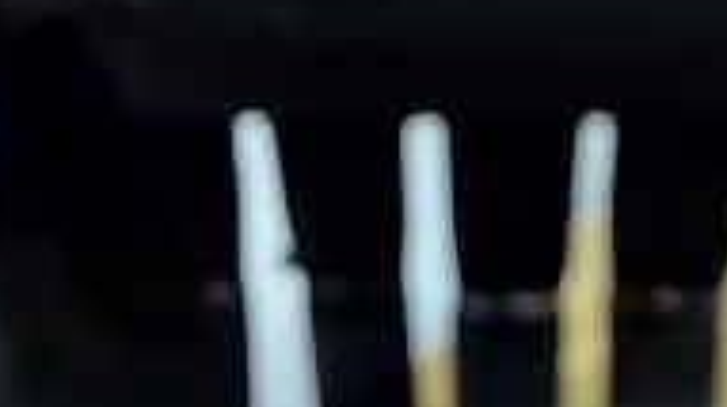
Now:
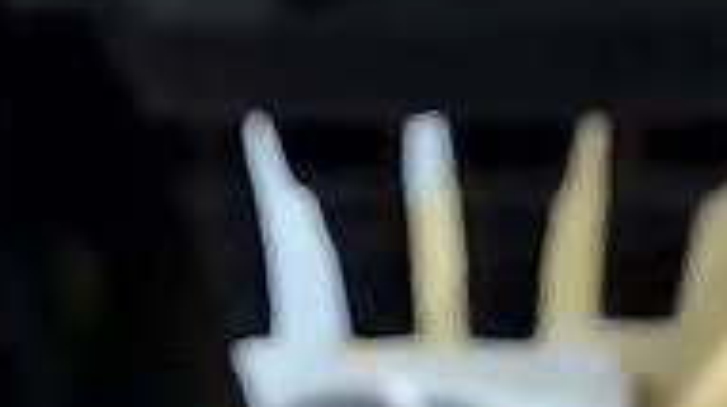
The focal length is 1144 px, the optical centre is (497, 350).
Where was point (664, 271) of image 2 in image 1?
moved
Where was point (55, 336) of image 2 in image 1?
on the gripper
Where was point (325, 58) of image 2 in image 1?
on the gripper
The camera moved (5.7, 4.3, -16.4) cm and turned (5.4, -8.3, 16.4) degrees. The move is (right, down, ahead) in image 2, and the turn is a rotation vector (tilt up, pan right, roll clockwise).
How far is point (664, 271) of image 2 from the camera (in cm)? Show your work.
In image 1: it moved, so can't triangulate
Estimated depth ≈ 13.4 cm
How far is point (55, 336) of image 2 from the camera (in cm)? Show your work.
In image 1: it moves with the camera, so can't triangulate
Estimated depth ≈ 5.2 cm
